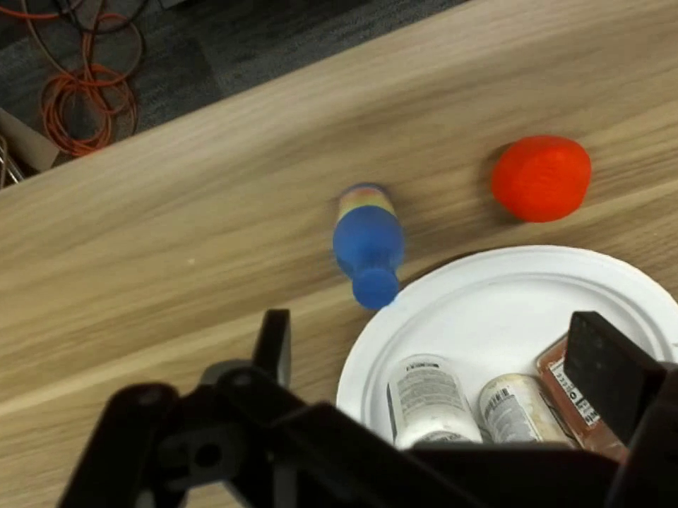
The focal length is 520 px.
Is the gap between the camera and the point at (x=226, y=132) smaller than 7 inches?
=> nope
Need to know the nearer one: the point at (x=209, y=94) or the point at (x=180, y=215).
=> the point at (x=180, y=215)
How far is the point at (x=3, y=291) from where the picture was taken?
=> 12.2 inches
